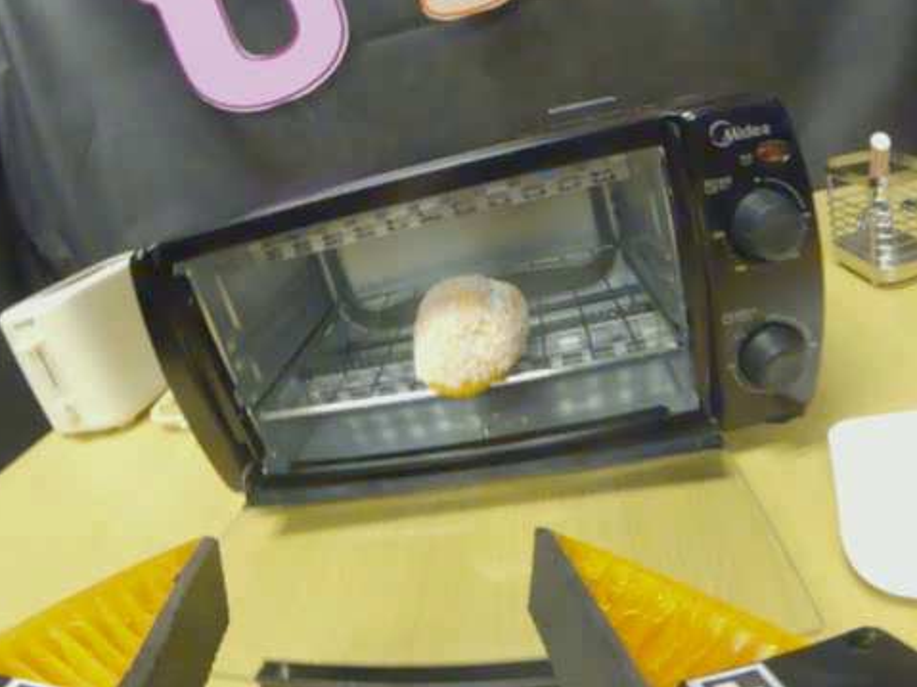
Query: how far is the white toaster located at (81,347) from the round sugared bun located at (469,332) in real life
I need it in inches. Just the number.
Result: 16.7
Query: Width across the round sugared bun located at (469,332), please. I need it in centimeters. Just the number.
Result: 5.5
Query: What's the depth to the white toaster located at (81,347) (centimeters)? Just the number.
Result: 55.5
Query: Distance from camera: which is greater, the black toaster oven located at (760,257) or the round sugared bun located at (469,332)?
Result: round sugared bun
